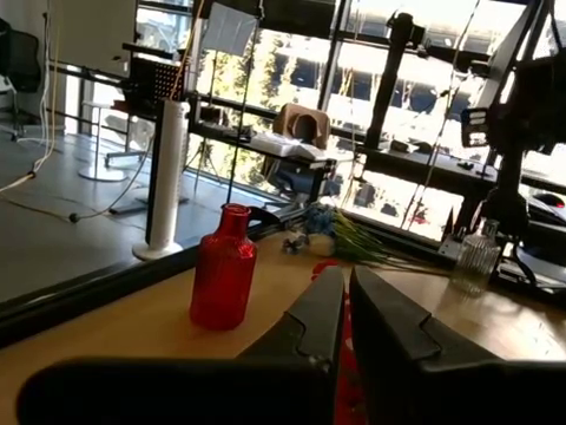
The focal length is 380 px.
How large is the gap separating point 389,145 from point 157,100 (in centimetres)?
169.2

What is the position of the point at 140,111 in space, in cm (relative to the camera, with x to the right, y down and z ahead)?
(-90.4, -64.6, 252.0)

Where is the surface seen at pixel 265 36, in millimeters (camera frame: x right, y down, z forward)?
(-165, -1772, 3867)

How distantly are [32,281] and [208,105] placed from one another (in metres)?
1.484

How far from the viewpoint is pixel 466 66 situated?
1.285 meters

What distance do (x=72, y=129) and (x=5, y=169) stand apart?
4.383ft

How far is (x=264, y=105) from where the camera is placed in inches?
158.09

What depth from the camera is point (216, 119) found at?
2.758 metres

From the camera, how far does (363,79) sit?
3.627m

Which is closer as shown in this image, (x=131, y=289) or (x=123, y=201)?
(x=131, y=289)

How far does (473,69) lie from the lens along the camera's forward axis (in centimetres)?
128.6

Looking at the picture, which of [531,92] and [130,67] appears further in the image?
[130,67]

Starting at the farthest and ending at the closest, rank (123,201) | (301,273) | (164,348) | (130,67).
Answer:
1. (123,201)
2. (130,67)
3. (301,273)
4. (164,348)

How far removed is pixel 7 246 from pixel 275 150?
162.7 cm

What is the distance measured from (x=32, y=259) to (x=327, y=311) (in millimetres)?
2565

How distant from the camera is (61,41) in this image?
4.195 metres

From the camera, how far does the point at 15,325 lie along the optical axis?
1.079ft

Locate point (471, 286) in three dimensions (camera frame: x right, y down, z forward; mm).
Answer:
(328, 128, 639)

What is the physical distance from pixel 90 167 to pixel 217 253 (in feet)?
13.647

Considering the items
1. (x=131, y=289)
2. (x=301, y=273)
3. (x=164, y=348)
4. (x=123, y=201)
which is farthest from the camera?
(x=123, y=201)

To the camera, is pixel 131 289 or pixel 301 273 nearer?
pixel 131 289

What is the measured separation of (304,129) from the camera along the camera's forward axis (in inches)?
141.24

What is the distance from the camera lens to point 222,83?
13.404 feet
